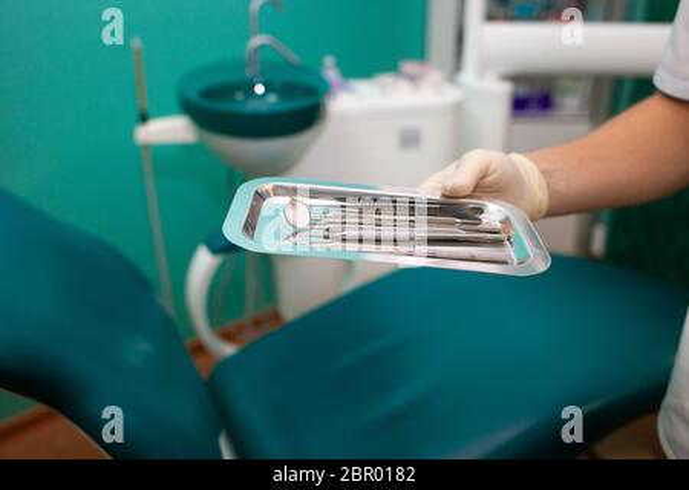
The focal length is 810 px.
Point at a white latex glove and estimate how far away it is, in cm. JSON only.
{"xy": [493, 181], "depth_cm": 64.7}
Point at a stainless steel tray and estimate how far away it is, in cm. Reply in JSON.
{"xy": [383, 227], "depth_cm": 57.6}
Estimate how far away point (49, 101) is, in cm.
72.5
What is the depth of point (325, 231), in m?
0.567
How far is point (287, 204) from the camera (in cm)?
58.8
